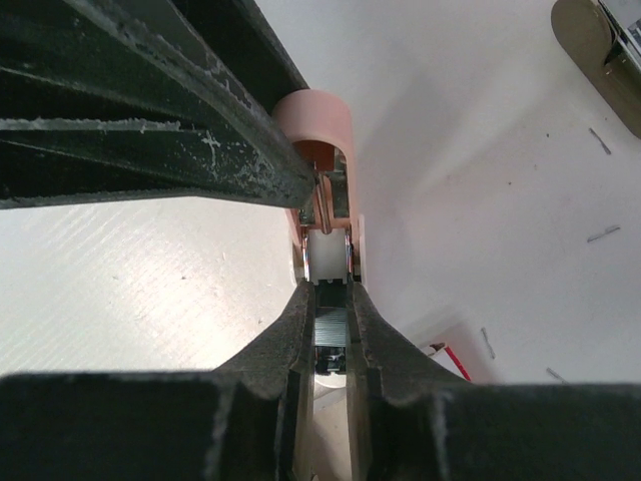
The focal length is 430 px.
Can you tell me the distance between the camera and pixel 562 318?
16.0cm

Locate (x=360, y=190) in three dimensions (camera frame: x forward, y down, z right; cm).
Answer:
(17.2, -2.0, 1.6)

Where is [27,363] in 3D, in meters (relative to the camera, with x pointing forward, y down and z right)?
(0.196, 0.055, -0.131)

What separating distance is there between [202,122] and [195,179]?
0.061 ft

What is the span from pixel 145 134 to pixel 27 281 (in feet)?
0.487

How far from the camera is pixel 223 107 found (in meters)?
0.080

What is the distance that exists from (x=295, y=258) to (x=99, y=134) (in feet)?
0.266

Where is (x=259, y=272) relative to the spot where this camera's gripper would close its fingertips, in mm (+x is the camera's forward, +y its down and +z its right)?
(29, -4, -29)

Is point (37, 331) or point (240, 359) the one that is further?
point (37, 331)

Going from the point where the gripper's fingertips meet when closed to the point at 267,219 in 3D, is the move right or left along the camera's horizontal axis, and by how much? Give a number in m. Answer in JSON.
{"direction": "left", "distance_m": 0.025}

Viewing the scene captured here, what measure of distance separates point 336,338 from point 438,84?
10.6 cm

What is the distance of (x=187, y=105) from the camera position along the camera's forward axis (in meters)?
0.081

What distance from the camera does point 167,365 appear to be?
186 millimetres

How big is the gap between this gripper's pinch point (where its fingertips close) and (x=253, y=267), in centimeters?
4.4

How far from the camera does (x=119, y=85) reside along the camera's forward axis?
77 mm

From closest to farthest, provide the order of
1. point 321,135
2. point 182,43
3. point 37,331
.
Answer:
point 182,43 → point 321,135 → point 37,331

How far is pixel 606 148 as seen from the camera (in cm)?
15.6

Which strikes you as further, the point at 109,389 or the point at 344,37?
the point at 344,37

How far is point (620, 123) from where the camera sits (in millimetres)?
155

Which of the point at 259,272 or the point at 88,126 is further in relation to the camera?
the point at 259,272

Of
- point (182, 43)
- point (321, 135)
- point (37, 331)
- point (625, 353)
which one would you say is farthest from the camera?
point (37, 331)

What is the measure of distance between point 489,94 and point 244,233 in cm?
11.1

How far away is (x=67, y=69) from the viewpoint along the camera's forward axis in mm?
74

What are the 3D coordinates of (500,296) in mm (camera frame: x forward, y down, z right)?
(164, 22, 70)

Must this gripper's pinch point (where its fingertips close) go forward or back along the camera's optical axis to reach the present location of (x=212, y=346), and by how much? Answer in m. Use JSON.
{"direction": "forward", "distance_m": 0.033}

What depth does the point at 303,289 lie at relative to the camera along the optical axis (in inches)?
5.25

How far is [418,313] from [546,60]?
10.8 cm
